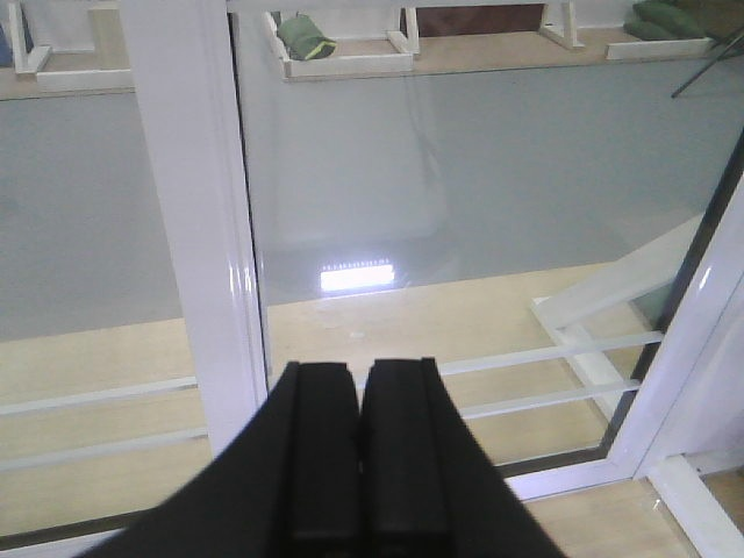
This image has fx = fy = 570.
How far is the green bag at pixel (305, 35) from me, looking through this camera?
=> 19.1 in
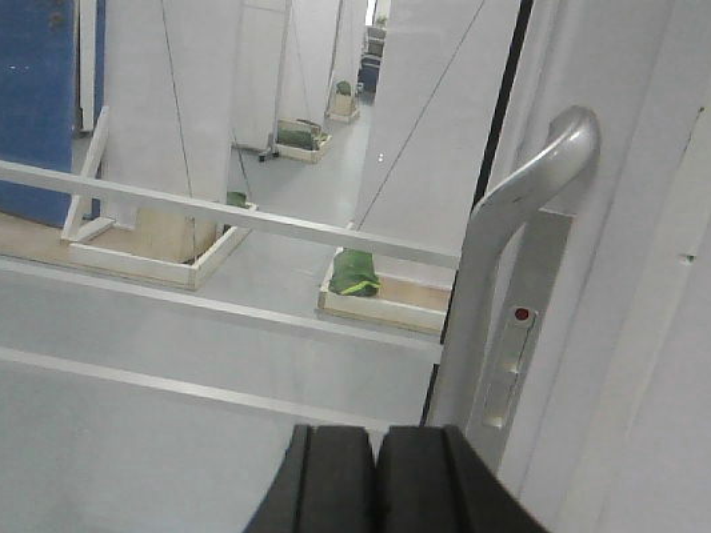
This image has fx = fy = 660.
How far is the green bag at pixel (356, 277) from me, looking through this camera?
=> 17.0 in
